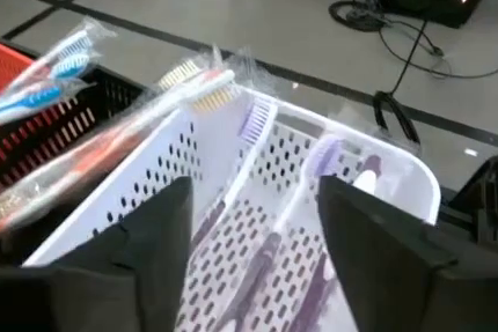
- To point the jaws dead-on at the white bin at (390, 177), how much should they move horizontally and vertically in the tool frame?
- 8.4 cm to the right; 4.2 cm down
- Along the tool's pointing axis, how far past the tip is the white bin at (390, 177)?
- 8.6 cm
